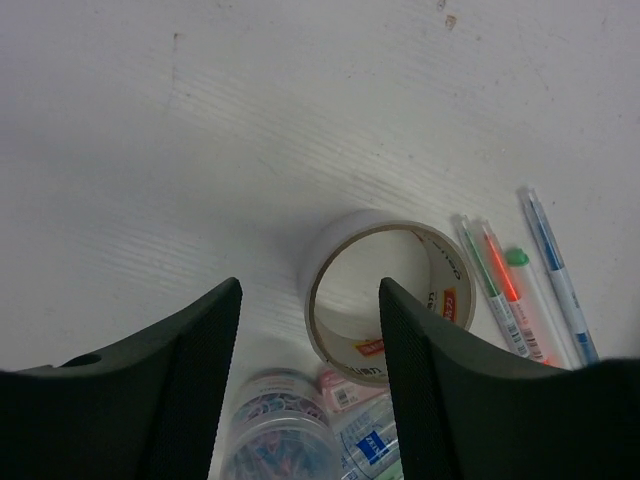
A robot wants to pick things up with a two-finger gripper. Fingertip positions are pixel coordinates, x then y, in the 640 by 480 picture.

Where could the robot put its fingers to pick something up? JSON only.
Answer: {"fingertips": [[299, 349], [340, 312]]}

